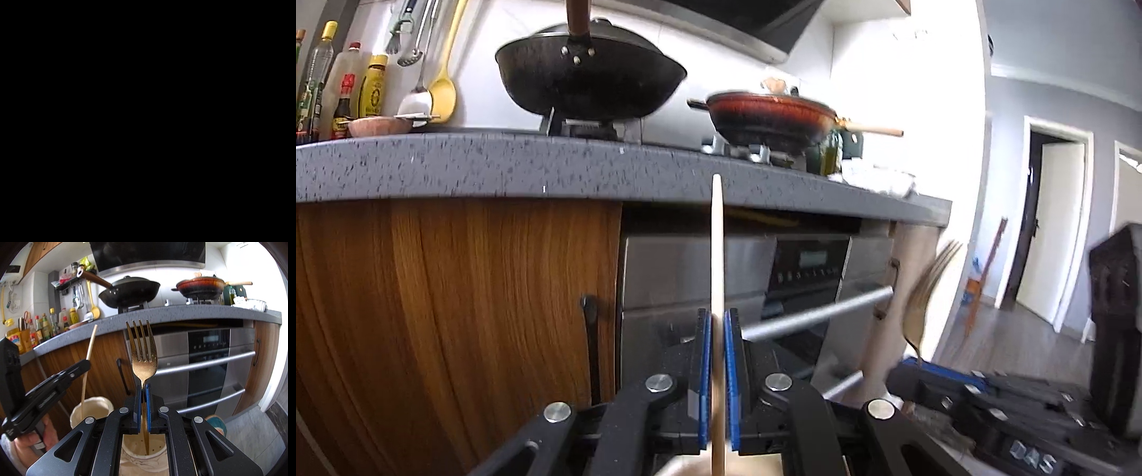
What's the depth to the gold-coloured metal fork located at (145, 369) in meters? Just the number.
0.140

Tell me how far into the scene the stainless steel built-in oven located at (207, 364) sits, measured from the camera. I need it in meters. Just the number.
0.324

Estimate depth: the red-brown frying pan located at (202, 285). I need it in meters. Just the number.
0.415

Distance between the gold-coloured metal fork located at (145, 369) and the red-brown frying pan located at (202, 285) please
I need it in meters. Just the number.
0.568

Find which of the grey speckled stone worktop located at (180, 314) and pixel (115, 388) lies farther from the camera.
pixel (115, 388)

